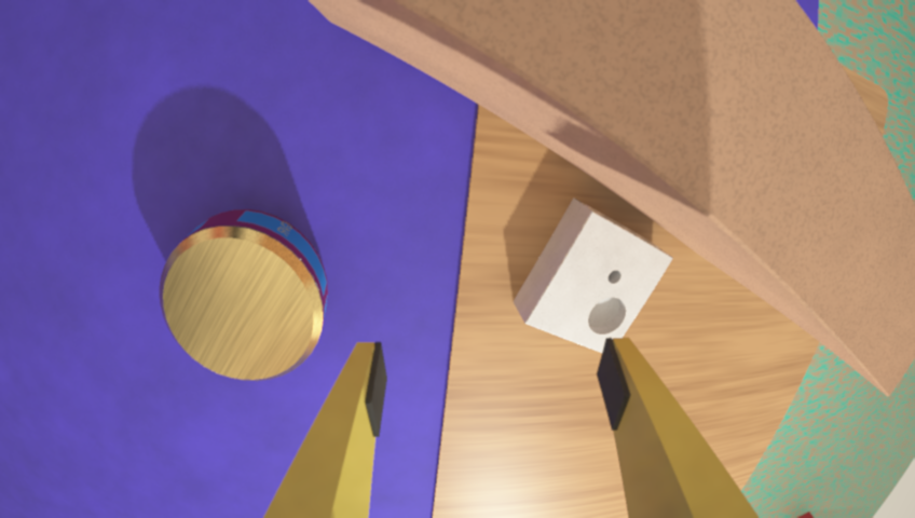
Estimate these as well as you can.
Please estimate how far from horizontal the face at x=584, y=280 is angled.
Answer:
0°
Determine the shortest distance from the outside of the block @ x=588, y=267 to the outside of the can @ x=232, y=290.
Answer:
10.2cm
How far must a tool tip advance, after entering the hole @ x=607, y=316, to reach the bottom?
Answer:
0.9cm
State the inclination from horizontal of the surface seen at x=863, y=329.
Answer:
0°
